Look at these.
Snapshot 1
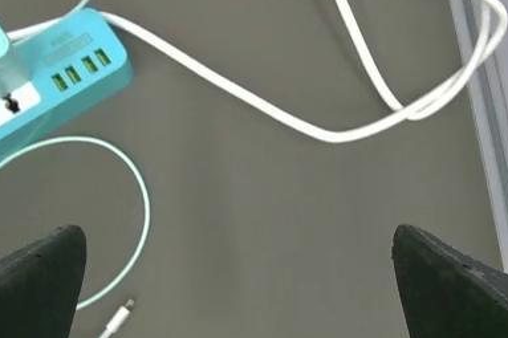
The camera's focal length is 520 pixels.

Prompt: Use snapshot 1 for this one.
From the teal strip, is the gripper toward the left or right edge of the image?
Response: right

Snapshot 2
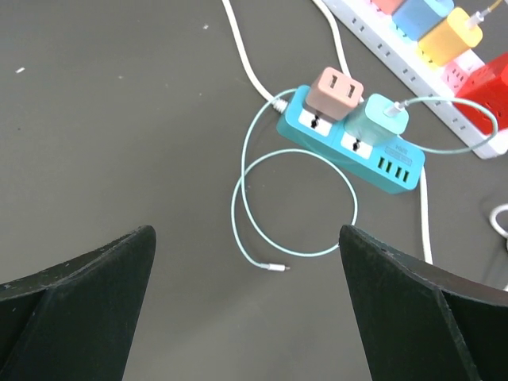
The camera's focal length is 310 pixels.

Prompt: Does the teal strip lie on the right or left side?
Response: right

